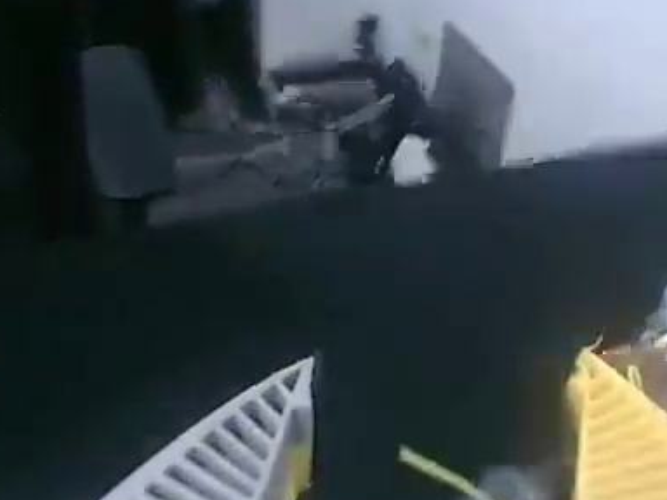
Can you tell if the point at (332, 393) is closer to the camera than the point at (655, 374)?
No.

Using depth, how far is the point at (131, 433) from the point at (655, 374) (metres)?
0.260 m.

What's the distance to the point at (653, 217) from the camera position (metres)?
0.548 m.

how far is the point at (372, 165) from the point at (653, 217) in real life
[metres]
1.184 m.

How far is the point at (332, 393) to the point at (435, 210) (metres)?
0.170 m.

